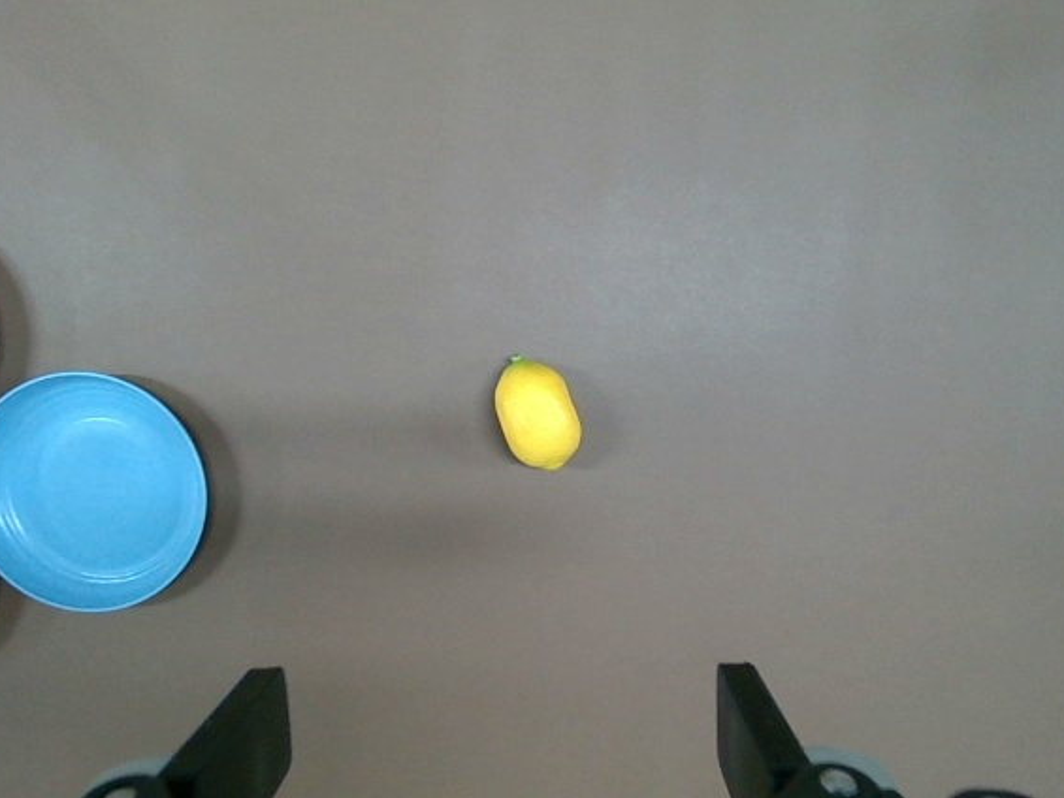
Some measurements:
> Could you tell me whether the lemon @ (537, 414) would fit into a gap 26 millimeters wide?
no
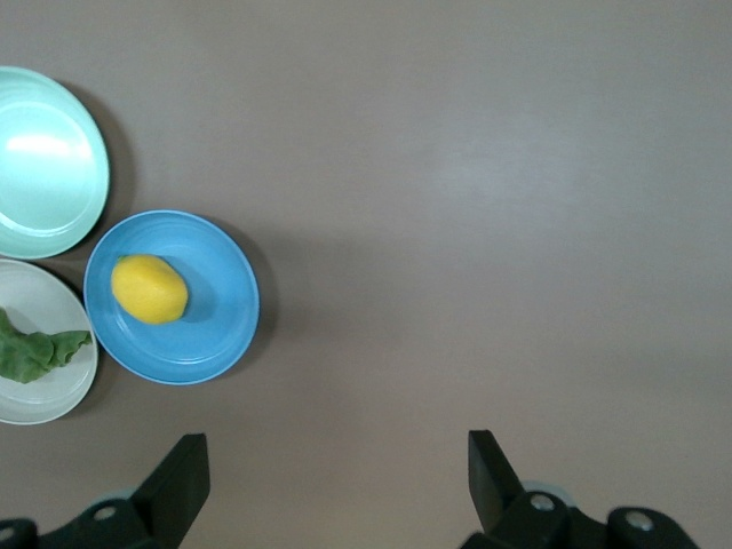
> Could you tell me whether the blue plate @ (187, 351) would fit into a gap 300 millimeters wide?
yes
